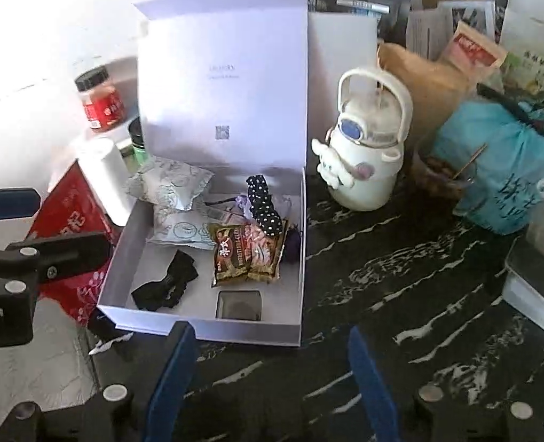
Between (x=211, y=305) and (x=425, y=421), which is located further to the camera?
(x=211, y=305)

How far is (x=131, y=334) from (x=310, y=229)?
231 millimetres

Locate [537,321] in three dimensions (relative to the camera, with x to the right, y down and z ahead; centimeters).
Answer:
(32.1, 11.8, 28.5)

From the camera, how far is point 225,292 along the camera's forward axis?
0.32m

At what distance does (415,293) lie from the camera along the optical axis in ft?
1.08

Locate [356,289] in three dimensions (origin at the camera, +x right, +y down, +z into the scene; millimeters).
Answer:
(90, 72, 336)

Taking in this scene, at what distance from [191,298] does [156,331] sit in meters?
0.05

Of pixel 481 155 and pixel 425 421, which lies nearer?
pixel 425 421

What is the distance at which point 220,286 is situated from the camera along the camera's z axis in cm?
33.0

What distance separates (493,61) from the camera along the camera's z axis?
0.37m

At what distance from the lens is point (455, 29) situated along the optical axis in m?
0.43

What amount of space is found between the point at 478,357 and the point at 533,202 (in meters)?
0.20

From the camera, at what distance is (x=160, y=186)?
0.32m

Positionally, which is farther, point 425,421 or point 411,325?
point 411,325

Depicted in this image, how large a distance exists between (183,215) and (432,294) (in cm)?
28.3

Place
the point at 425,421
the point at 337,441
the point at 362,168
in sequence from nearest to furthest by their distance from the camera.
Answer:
the point at 425,421 < the point at 337,441 < the point at 362,168

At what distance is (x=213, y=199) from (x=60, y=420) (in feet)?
1.08

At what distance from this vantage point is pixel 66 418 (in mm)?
63

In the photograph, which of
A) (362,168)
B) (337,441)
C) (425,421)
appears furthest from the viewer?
(362,168)

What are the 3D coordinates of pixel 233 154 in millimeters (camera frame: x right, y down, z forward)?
(-47, -80, 387)

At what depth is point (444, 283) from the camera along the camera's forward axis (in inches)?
13.24

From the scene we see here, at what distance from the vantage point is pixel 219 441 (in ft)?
0.79

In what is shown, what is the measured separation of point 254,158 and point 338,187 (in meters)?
0.10
